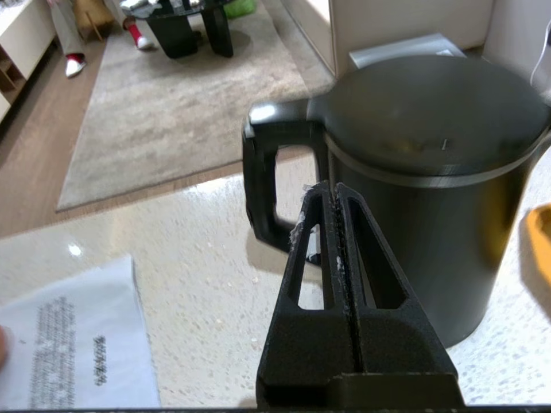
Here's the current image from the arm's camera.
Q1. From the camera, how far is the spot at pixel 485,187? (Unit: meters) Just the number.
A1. 0.167

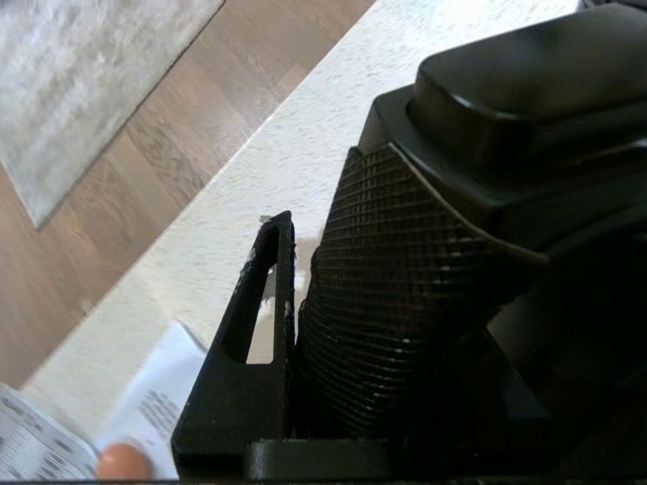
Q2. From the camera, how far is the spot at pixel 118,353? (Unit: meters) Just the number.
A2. 0.459

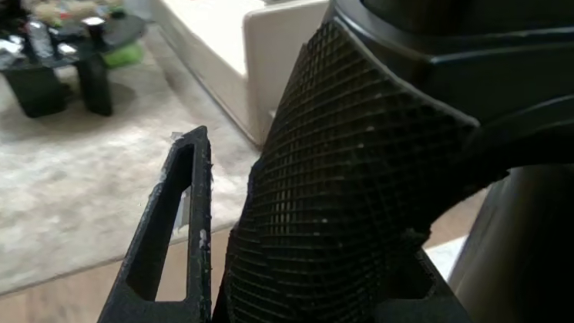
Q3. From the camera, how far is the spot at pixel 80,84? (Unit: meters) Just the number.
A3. 2.692

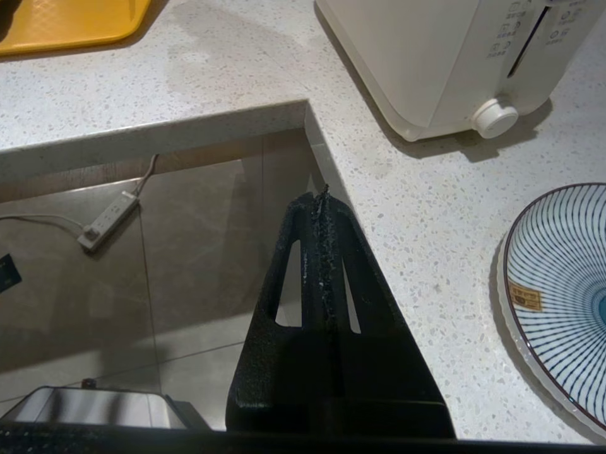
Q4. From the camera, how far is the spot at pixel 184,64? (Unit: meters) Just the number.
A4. 0.376

